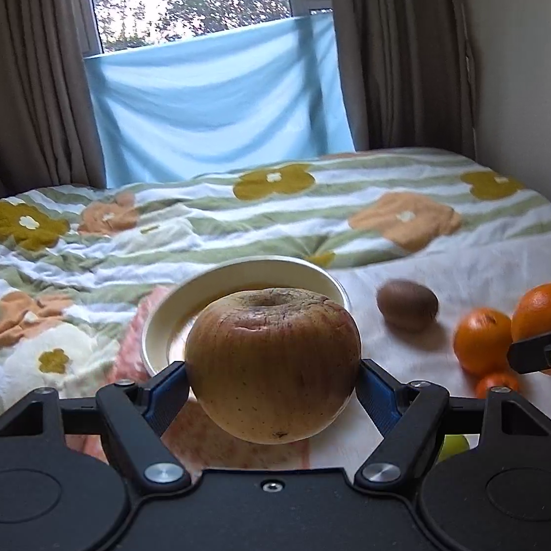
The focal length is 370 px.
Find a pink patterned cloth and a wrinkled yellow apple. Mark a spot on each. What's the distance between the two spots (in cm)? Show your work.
Pink patterned cloth: pixel (194, 438), depth ≈ 27.5 cm
Wrinkled yellow apple: pixel (273, 358), depth ≈ 11.7 cm
Offset across the image ≈ 11.9 cm
Depth offset = 27.5 − 11.7 = 15.8 cm
Total distance = √(offset across the image² + depth offset²) = √(11.9² + 15.8²) = 19.8 cm
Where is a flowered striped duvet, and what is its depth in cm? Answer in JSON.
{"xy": [37, 280], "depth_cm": 89.8}
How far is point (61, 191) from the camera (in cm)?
132.1
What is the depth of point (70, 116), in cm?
127.5
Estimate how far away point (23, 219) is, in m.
1.03
